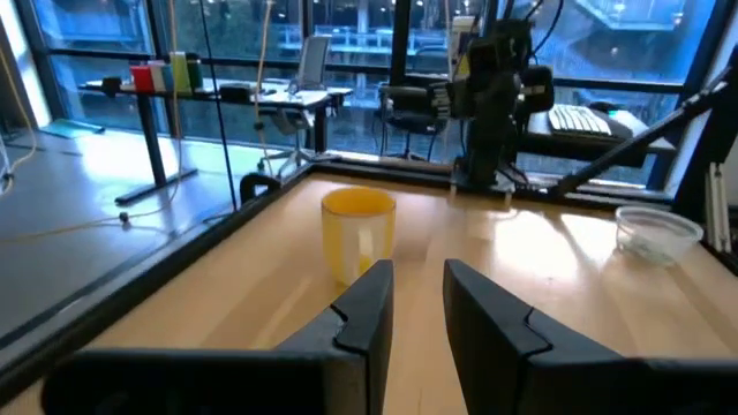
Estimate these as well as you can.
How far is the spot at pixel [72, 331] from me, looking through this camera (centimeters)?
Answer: 34.8 cm
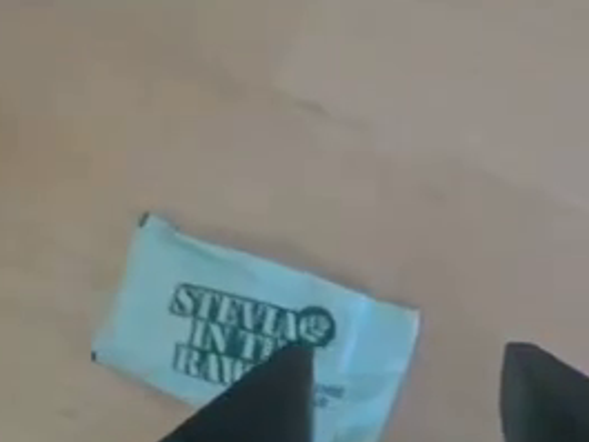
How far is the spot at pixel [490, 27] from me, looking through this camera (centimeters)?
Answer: 14.5 cm
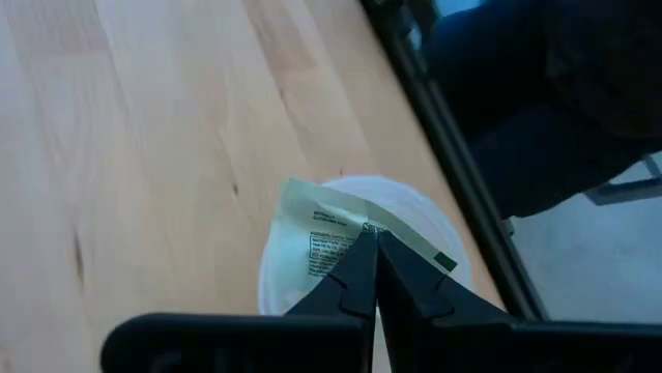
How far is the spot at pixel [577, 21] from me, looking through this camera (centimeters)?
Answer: 51.9 cm
